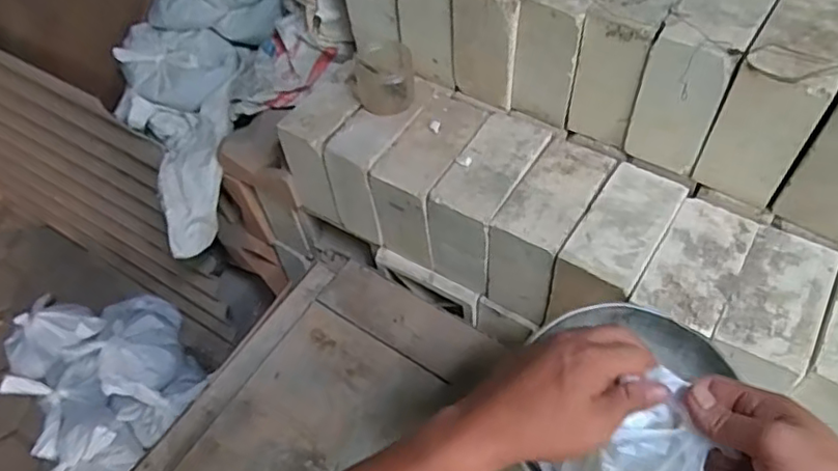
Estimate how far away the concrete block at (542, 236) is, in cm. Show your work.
Opposite edges: (578, 144), (502, 307)
Real size ≈ 27.2 cm
Apparent size = √((578 - 502)² + (307 - 144)²) = 180 px
Focal length ≈ 630 px
Depth = focal length · real size / apparent size = 630 · 27.2 / 180 = 95.2 cm
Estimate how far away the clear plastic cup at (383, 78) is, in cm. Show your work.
Opposite edges: (383, 40), (383, 115)
Real size ≈ 11.6 cm
Apparent size = 115 - 40 = 75 px
Depth = focal length · real size / apparent size = 630 · 11.6 / 75 = 97.4 cm
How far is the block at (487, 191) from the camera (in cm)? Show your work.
Opposite edges: (512, 116), (442, 275)
Real size ≈ 27.2 cm
Apparent size = √((512 - 442)² + (275 - 116)²) = 174 px
Depth = focal length · real size / apparent size = 630 · 27.2 / 174 = 98.5 cm
